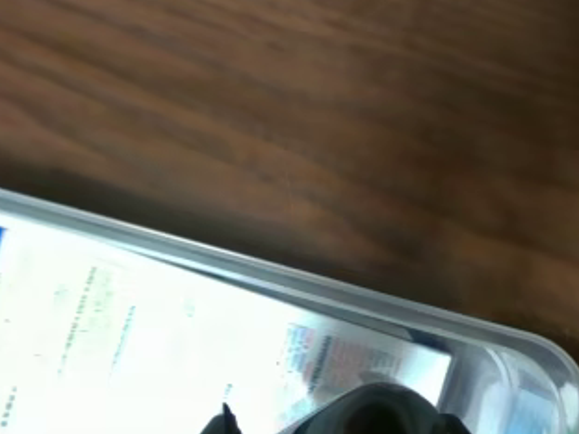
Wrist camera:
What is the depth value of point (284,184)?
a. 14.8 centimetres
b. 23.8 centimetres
b
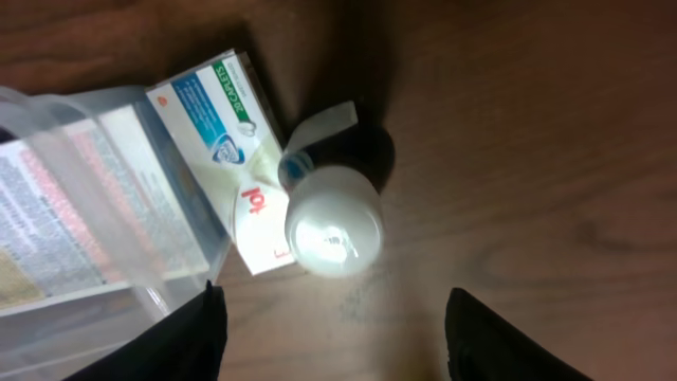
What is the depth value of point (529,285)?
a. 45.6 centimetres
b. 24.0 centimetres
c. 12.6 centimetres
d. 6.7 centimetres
b
